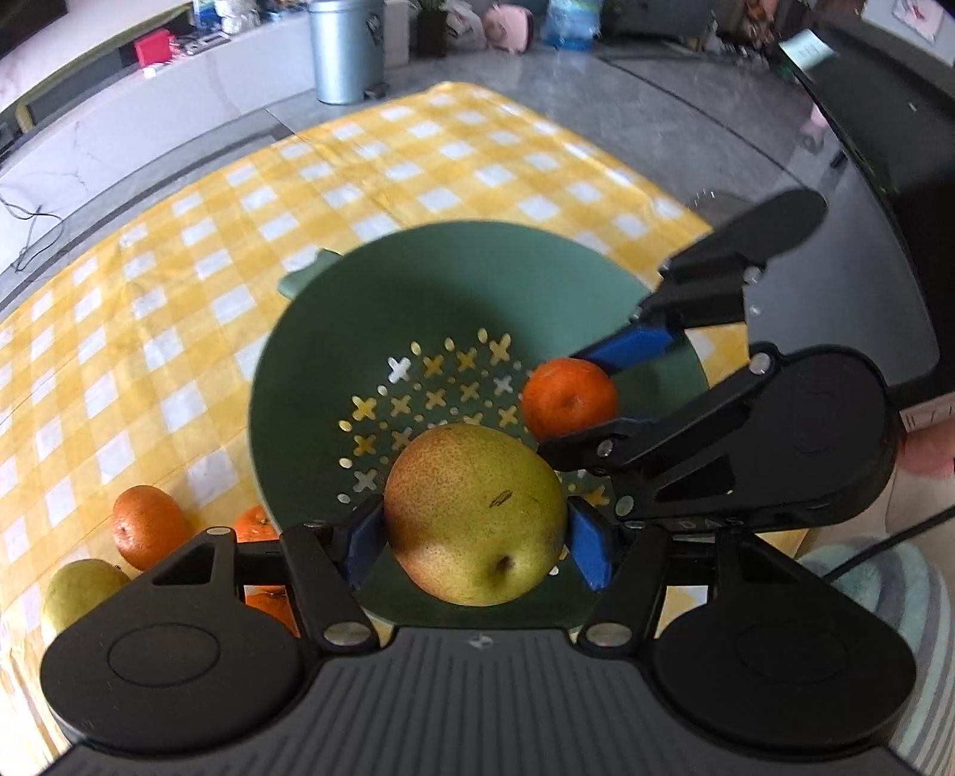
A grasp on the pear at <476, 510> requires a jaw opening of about 0.055 metres.
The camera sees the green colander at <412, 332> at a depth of 0.258 metres.
